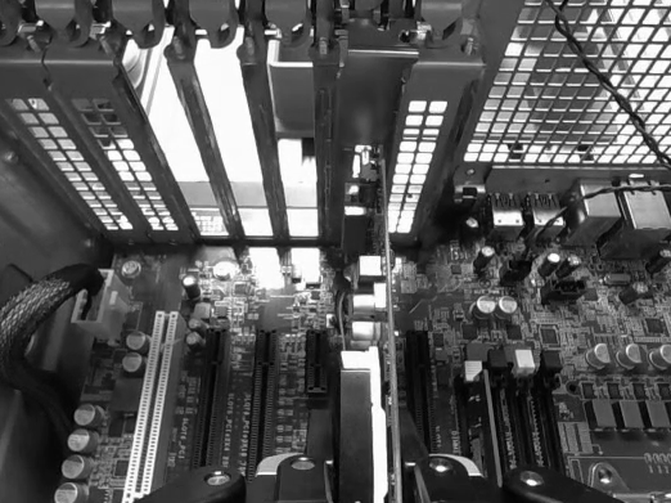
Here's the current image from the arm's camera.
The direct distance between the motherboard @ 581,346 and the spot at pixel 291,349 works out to 12 centimetres.
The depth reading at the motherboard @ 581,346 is 21 centimetres.
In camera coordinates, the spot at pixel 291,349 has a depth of 21 centimetres.
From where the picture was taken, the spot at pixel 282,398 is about 20 centimetres away.
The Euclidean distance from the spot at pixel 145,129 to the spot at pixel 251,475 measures 13 centimetres.
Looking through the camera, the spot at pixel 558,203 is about 23 centimetres away.
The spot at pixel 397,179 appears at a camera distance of 19 centimetres.
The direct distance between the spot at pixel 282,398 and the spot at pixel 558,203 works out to 15 centimetres.
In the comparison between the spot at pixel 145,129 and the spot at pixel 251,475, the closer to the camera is the spot at pixel 145,129.
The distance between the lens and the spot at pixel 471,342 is 21 centimetres.
